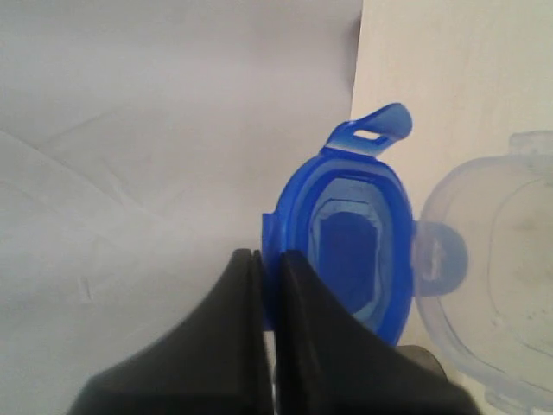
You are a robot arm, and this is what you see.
<question>Okay, the surface at (73, 302) versus the blue lid: which one's closer to the camera? Reply in plain English.</question>
<answer>Looks like the blue lid.</answer>
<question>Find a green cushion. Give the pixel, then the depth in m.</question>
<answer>No green cushion in view, so I can't say.</answer>
<question>Give me the range from the camera to the surface at (219, 185). [m] Reply in plain English.</question>
<answer>Close to 0.408 metres.</answer>
